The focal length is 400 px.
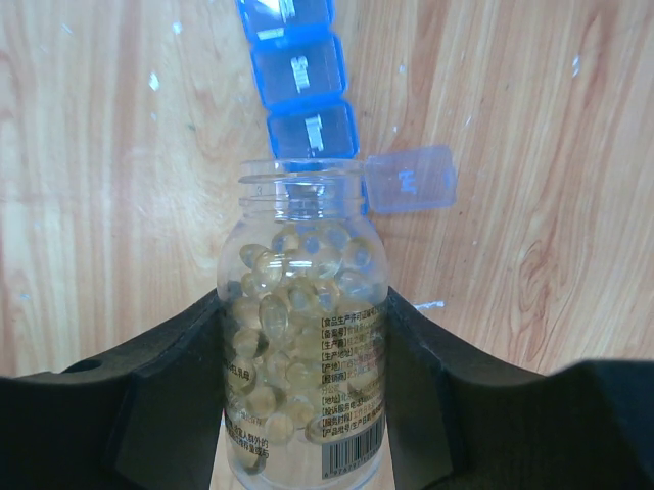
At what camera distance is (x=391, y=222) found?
220 mm

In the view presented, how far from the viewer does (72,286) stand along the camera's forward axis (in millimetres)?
202

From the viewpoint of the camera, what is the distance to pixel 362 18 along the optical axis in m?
0.190

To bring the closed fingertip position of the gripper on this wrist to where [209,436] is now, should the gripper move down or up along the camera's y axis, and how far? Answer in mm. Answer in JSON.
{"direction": "down", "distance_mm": 35}

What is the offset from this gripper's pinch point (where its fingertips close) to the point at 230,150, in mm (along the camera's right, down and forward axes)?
(-40, -65, 48)

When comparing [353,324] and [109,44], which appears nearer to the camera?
[353,324]

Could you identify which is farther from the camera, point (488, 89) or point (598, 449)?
point (488, 89)

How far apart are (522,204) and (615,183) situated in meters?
0.061

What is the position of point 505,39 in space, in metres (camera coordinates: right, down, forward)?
(0.093, -0.105, 0.203)

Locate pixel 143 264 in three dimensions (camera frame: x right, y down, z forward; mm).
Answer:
(-93, 12, 205)

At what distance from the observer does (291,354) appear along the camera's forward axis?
10.3 cm

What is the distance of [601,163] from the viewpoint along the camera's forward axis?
0.230 m

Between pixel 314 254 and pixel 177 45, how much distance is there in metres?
0.137

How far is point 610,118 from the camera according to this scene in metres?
0.223

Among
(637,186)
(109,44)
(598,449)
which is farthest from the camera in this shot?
(637,186)

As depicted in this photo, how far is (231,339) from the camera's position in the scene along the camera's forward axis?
0.111 metres

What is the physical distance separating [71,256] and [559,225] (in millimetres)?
272

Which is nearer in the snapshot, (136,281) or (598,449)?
(598,449)

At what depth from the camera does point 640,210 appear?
242 millimetres

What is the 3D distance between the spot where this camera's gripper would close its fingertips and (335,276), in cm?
4.7

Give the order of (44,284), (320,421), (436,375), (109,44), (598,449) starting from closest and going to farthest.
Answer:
(598,449) < (436,375) < (320,421) < (109,44) < (44,284)

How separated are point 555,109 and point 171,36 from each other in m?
0.202

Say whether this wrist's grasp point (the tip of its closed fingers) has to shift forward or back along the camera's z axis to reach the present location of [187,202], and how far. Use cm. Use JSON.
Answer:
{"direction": "forward", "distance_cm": 5.1}

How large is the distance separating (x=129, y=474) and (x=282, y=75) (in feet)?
0.500

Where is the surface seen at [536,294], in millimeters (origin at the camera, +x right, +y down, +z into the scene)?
(133, 33, 247)

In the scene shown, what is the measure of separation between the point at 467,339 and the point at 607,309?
0.323ft

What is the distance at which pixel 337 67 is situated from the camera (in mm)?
174
